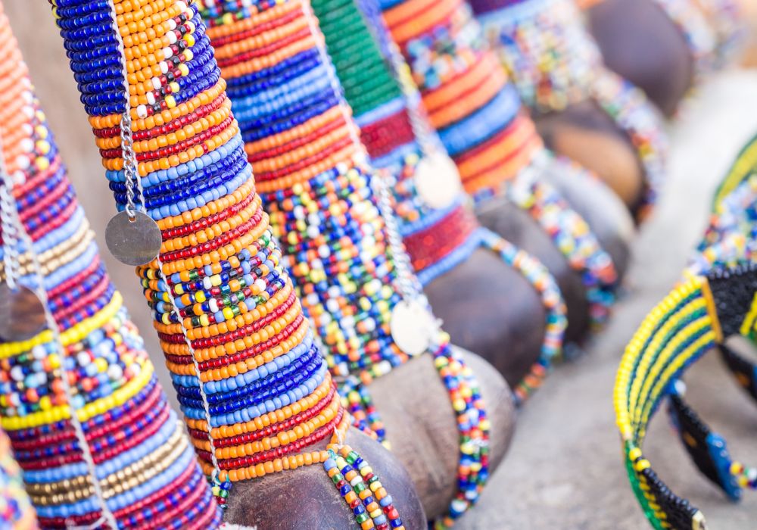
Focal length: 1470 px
I'm trying to figure out if the round coin pendant at (412, 327) or the metal disc pendant at (133, 238) is closer to the camera. Which?
[a] the round coin pendant
[b] the metal disc pendant

b

The round coin pendant at (412, 327) is how far from the metal disc pendant at (133, 238)?
[a] 0.044 m
[b] 0.074 m
[c] 0.125 m

c

Ignore everything else; how wide is the round coin pendant at (412, 327) in meters?

0.020 m.

